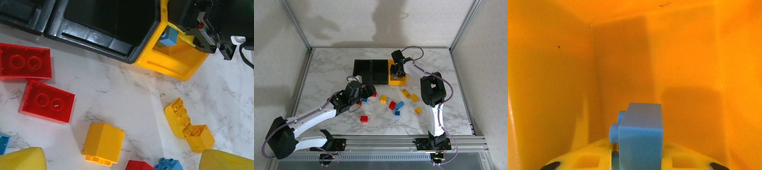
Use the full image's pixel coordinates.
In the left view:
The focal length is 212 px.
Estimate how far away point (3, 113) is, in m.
0.205
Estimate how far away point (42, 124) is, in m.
0.226
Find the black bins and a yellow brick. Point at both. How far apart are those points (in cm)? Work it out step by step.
Black bins: pixel (111, 2), depth ~ 31.0 cm
Yellow brick: pixel (104, 143), depth ~ 23.4 cm
Gap across the image ~ 18.9 cm
Depth gap = 31.0 - 23.4 = 7.6 cm
Straight-line distance = sqrt(gap across the image**2 + depth gap**2) = sqrt(18.9**2 + 7.6**2) = 20.4 cm
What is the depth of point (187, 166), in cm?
36.6
